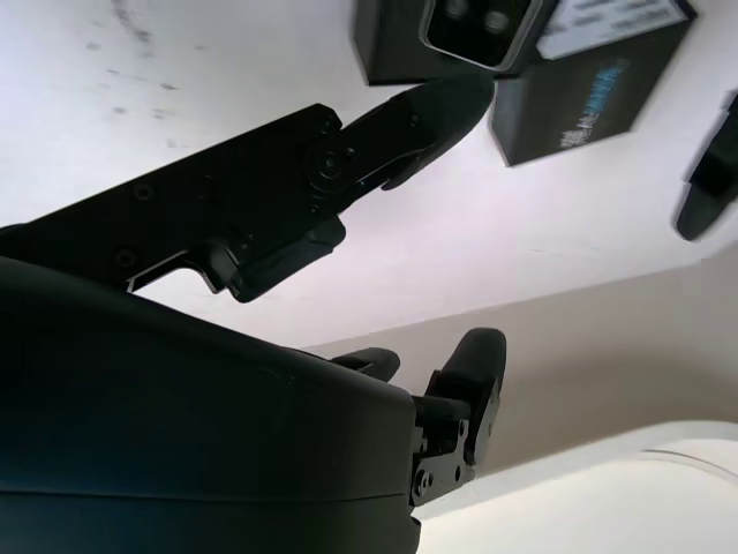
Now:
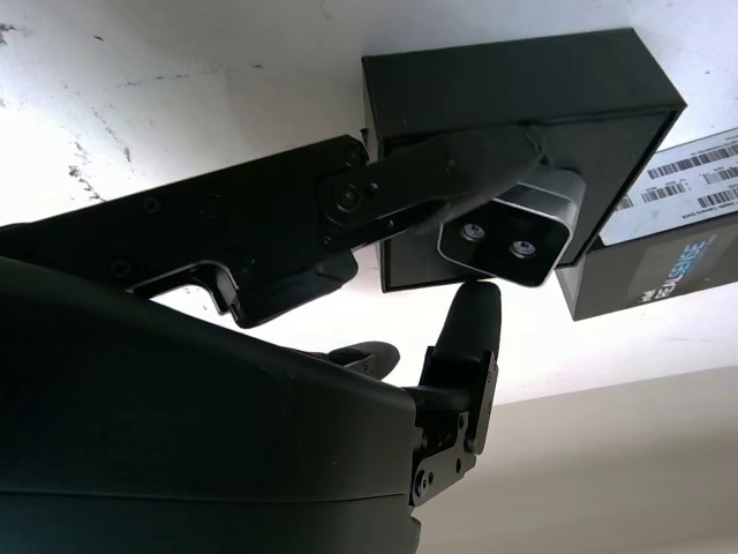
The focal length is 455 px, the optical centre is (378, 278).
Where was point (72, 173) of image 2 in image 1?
out of view
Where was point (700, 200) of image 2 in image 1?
[612, 24]
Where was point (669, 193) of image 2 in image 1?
[589, 20]
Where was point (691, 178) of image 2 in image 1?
[605, 10]
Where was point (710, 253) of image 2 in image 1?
[619, 84]
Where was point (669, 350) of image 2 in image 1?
[571, 258]
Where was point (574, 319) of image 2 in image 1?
[510, 164]
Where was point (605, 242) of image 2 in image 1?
[543, 55]
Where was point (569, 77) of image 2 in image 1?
out of view
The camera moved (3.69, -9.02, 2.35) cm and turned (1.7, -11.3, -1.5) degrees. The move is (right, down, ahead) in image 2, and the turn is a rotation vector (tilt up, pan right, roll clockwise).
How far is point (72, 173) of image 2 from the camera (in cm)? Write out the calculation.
Match in image 1: out of view, so can't triangulate
Depth by eye ~ 16.3 cm
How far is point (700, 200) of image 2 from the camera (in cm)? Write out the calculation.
Match in image 1: (612, 24)
Lens distortion: small
Without the rotation = (612, 24) rotated by (-1.7, 11.3, 1.5) degrees = (742, 17)
Disparity in y = 17 - 200 = -183 px
Pixels from centre = 17 - 278 = -261 px
Depth = (focal length * move down - pixels from centre * move ahead) / disparity = (455 * (-9.02) - (-261) * 2.35) / (-183) = (-4104.1 - (-613.35)) / (-183) = -3490.75 / (-183) = 19.1 cm
